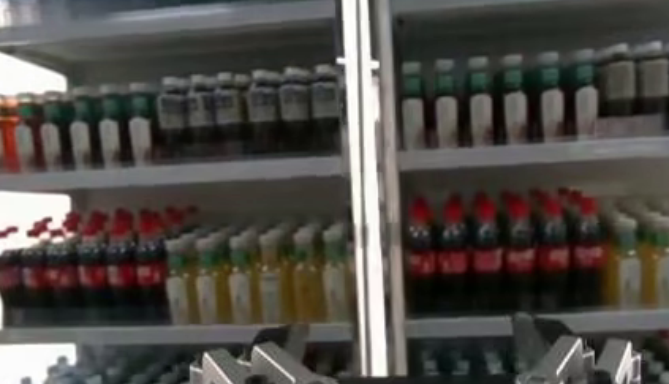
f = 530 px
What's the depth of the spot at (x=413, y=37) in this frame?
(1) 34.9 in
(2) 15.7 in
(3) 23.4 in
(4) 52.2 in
4
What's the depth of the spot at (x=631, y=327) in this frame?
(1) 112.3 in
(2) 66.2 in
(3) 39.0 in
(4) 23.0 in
3
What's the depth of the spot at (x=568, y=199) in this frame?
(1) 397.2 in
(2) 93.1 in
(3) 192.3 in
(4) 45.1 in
4
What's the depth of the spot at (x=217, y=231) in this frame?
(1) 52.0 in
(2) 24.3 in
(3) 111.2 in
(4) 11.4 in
1
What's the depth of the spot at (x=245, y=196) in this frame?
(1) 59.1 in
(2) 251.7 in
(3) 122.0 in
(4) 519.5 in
1
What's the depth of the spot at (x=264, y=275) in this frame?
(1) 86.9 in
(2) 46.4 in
2
